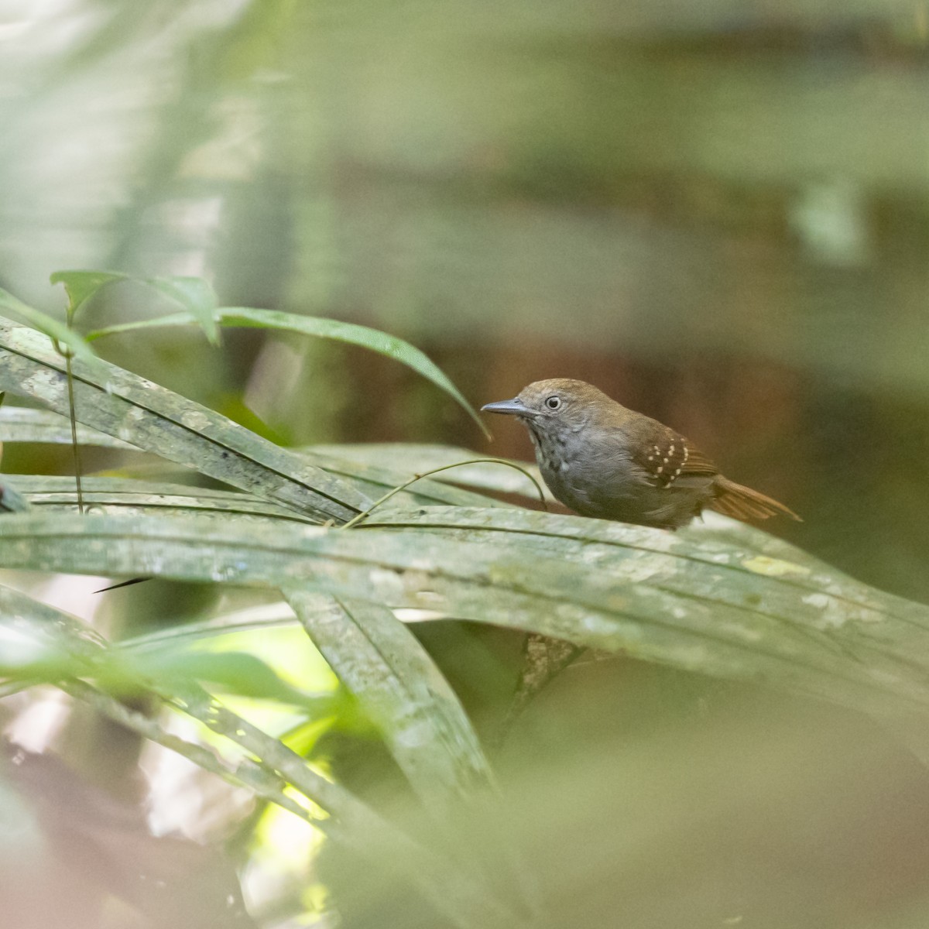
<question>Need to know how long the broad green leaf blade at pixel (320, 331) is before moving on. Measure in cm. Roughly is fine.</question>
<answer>I'd put the broad green leaf blade at pixel (320, 331) at 16cm.</answer>
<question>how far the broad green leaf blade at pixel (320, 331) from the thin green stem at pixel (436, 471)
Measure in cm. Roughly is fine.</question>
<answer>About 7cm.</answer>
